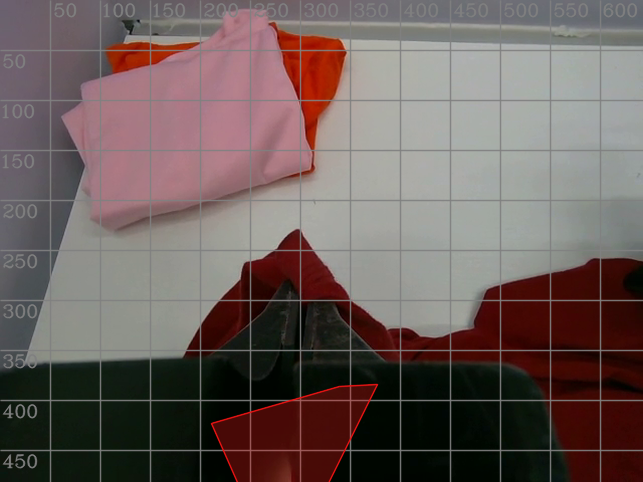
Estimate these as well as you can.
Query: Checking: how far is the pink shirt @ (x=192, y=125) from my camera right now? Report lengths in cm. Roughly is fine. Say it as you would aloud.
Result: forty-one centimetres
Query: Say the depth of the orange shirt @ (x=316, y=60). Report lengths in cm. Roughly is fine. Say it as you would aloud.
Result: forty-seven centimetres
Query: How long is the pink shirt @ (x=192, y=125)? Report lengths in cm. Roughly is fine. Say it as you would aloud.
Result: twenty-five centimetres
